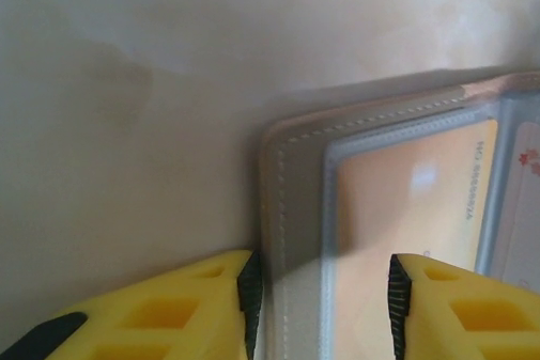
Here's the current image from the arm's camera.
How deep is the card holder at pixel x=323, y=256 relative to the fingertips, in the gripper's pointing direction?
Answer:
0.3 in more.
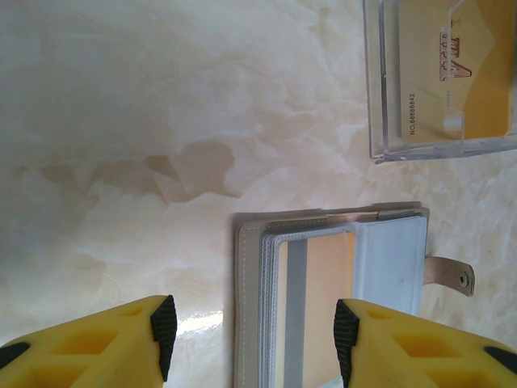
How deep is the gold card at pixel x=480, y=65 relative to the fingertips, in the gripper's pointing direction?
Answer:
5.0 in more.
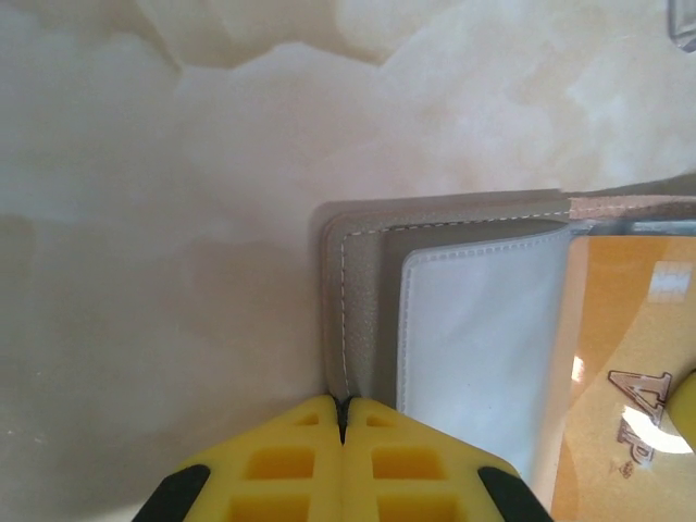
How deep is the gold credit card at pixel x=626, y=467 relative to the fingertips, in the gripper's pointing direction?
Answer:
0.5 in more.
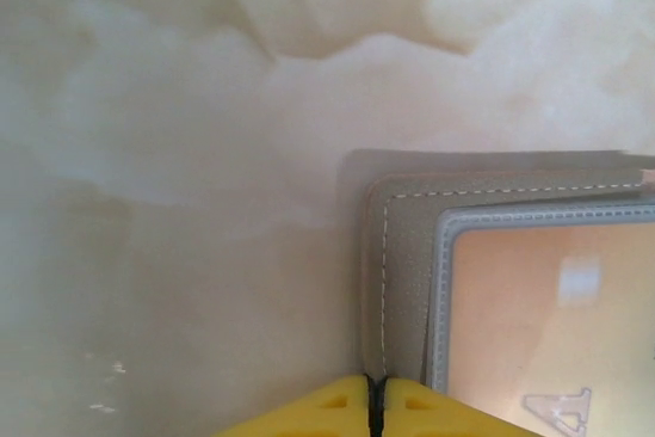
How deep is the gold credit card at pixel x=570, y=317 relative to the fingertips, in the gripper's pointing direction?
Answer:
0.7 in more.
